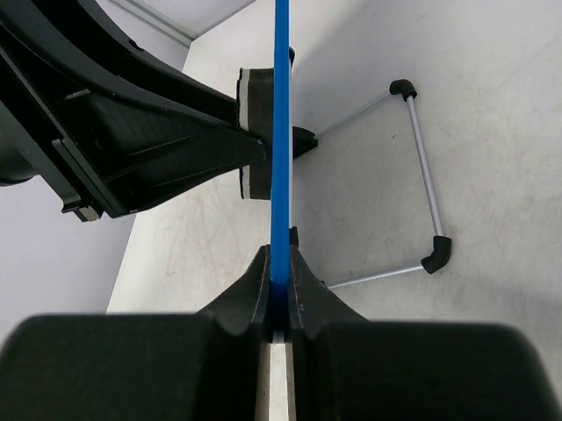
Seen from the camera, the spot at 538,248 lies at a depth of 18 centimeters.
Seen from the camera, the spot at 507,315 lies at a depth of 19 centimeters.
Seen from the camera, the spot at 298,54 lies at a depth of 41 centimeters.
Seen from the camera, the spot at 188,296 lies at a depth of 46 centimeters.
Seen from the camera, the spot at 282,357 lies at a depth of 30 centimeters.
